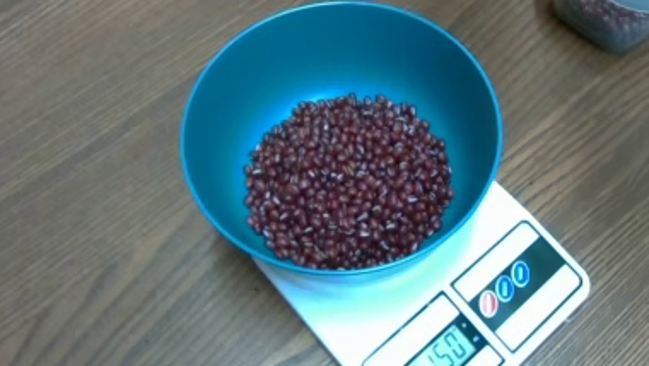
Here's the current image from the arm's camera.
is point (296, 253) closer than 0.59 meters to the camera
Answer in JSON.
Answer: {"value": true}
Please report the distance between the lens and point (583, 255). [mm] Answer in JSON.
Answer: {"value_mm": 349}
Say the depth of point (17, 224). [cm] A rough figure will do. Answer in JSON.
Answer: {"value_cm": 41}
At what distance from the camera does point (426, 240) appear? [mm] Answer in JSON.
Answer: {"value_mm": 318}
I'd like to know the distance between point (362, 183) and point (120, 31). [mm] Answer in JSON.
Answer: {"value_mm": 270}
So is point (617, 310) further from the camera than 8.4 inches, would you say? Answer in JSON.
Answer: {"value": true}
